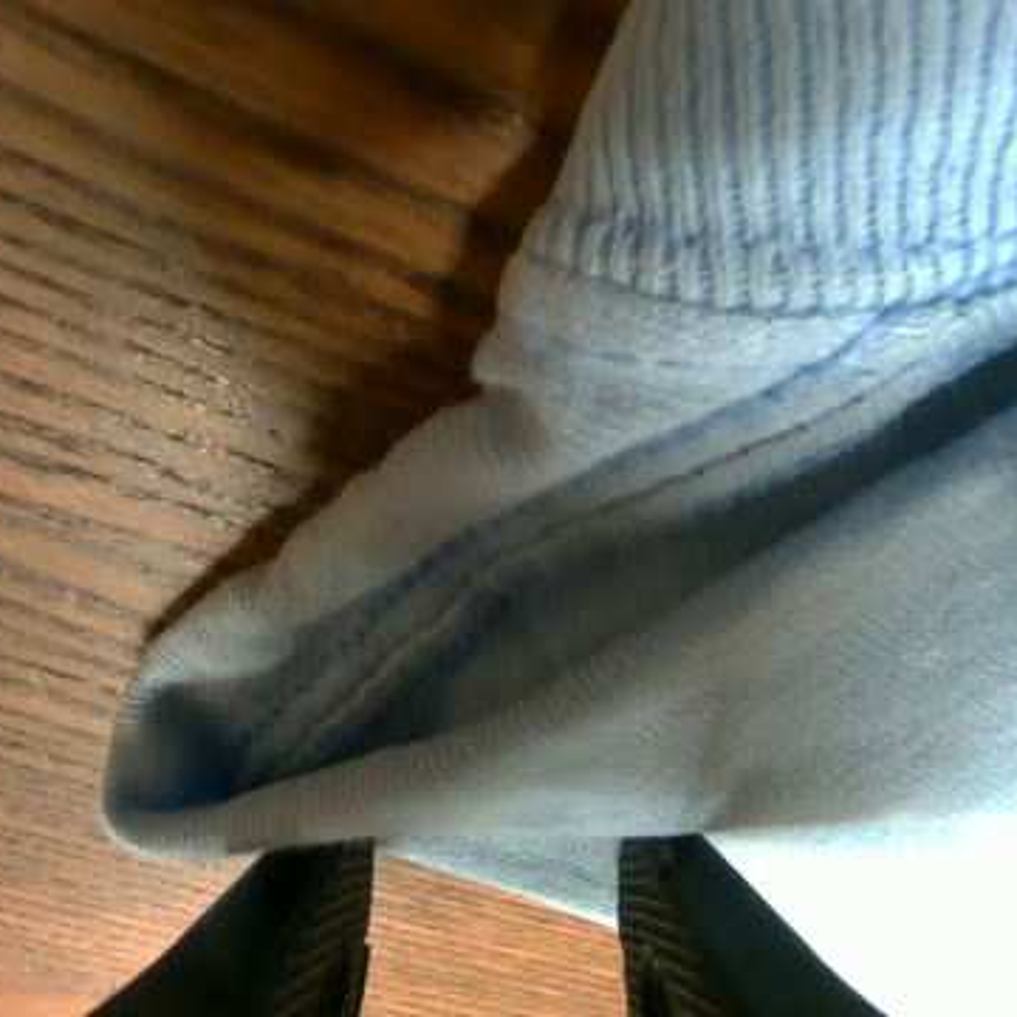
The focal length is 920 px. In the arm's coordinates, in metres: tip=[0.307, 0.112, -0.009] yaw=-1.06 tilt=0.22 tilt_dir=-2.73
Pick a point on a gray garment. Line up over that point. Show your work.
Gray garment: pixel (874, 574)
Spot straight below the gripper: (496, 835)
Offset right in the image ≈ 0.030 m
Offset up in the image ≈ 0.038 m
Image right, in the arm's axes = (cos(yaw), sin(yaw)) = (cos(-1.06), sin(-1.06)) = (0.489, -0.872)
Image up, in the arm's axes = (-sin(yaw), cos(yaw)) = (0.872, 0.489)
Move = offset right × image right + offset up × image up = 0.030 × (0.489, -0.872) + 0.038 × (0.872, 0.489) = (0.048, -0.008) m
Target = tip + move = (0.307, 0.112) + (0.048, -0.008) = (0.355, 0.104) m
Length of the move = √(0.048² + (-0.008)²) = 0.049 m
Lined up already (within 0.02 m)? 0.049 ≥ 0.02, so no
